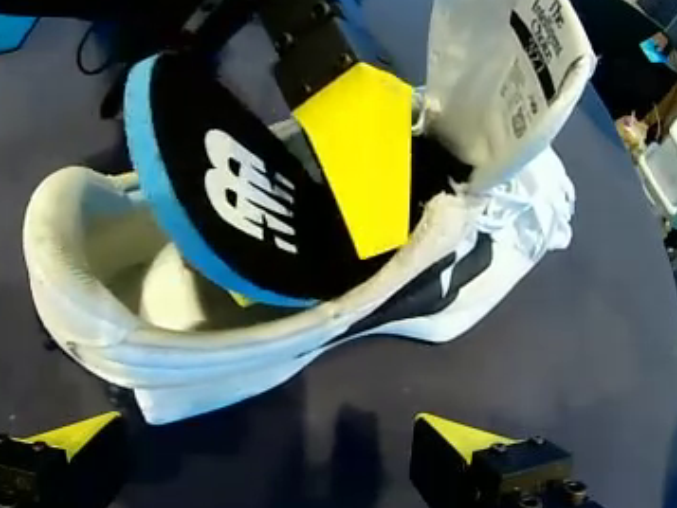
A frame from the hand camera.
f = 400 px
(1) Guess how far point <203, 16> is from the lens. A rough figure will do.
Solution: 11 centimeters
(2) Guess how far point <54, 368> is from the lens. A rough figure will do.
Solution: 16 centimeters
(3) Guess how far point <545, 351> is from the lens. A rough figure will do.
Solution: 23 centimeters
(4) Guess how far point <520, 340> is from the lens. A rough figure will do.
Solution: 23 centimeters
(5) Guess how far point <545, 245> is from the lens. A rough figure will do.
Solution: 20 centimeters
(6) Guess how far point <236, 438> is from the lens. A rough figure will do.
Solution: 17 centimeters
